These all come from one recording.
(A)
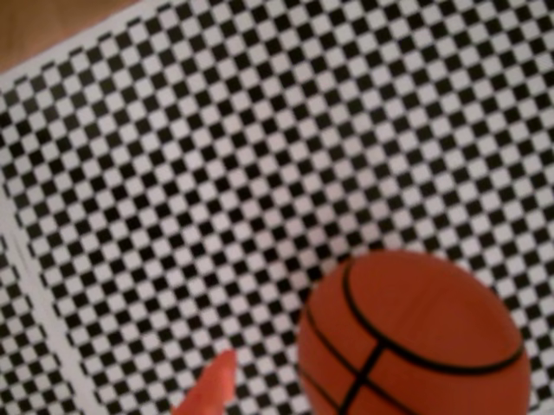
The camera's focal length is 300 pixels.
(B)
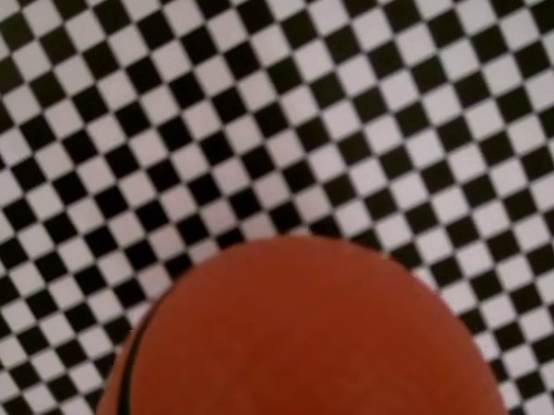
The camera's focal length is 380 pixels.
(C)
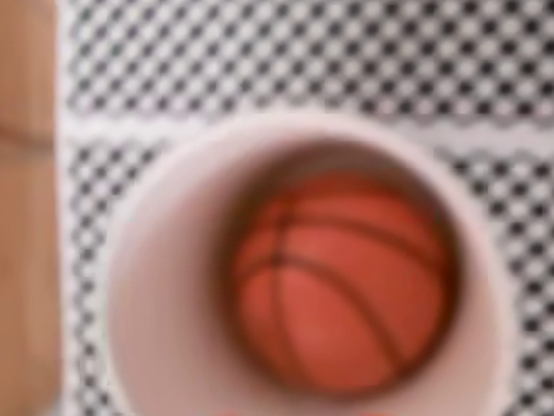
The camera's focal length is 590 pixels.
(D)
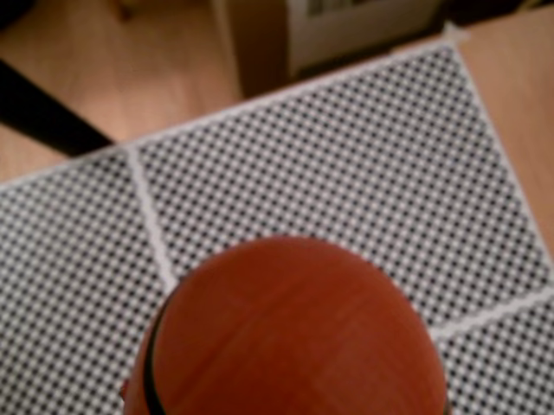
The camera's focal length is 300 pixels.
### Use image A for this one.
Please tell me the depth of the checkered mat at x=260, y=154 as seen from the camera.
Maybe 0.114 meters.

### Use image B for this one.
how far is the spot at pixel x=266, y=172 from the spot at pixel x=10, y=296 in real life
The distance is about 0.061 meters.

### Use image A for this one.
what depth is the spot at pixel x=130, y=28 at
Close to 0.110 meters.

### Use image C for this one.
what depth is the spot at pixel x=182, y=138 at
Roughly 0.227 meters from the viewpoint.

